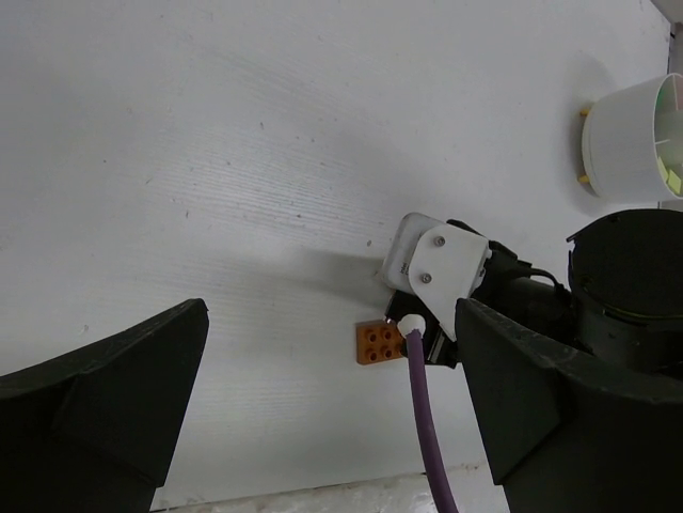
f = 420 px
Q: Tell me how far into the scene the spot at (x=411, y=218) sits, measured from the camera.
A: 21.6 centimetres
Q: Relative to the camera, is the spot at (x=190, y=118) nearer than the spot at (x=618, y=53)? True or false?
A: true
Q: how far is it the spot at (x=96, y=392) to the spot at (x=411, y=218)
A: 16.3 centimetres
